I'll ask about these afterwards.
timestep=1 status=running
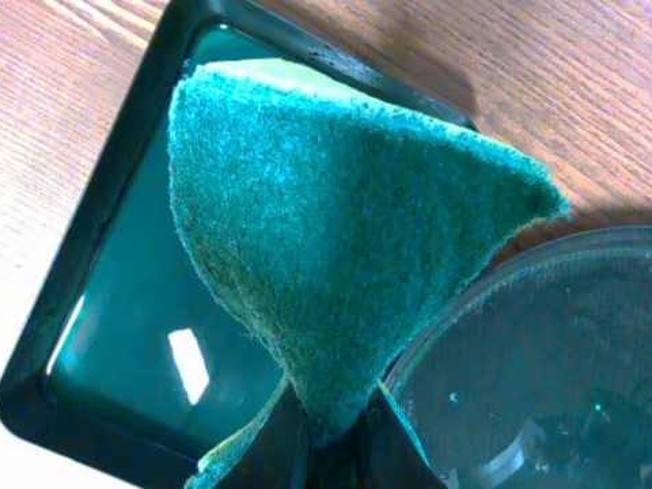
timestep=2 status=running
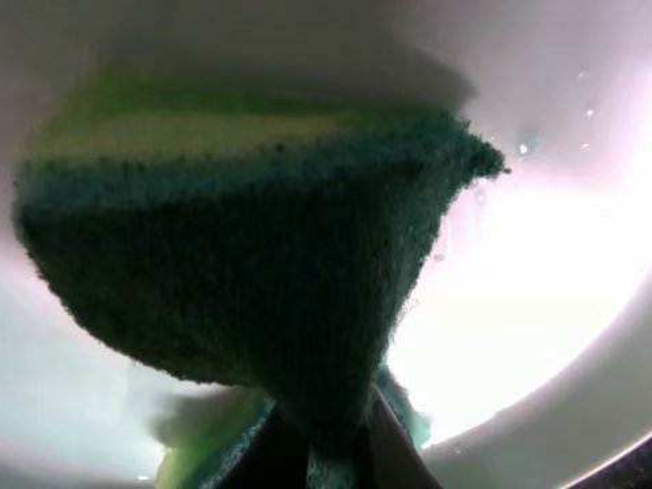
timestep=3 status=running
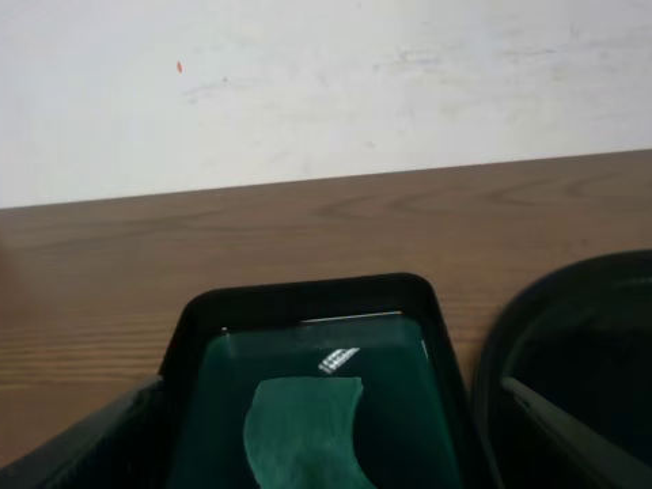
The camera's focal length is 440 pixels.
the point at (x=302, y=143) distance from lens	0.579 m.
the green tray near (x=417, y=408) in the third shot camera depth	0.280 m.
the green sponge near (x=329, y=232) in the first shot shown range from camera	0.068 m.
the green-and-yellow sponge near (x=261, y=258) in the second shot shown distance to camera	0.072 m.
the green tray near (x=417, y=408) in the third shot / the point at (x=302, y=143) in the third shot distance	0.392 m.
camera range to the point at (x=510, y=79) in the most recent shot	0.534 m.
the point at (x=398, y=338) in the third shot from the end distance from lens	0.074 m.
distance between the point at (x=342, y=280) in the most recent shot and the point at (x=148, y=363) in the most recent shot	0.165 m.
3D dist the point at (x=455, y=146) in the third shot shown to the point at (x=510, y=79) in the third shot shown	0.101 m.
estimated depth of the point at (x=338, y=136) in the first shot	0.065 m.
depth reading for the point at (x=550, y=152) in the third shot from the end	0.283 m.
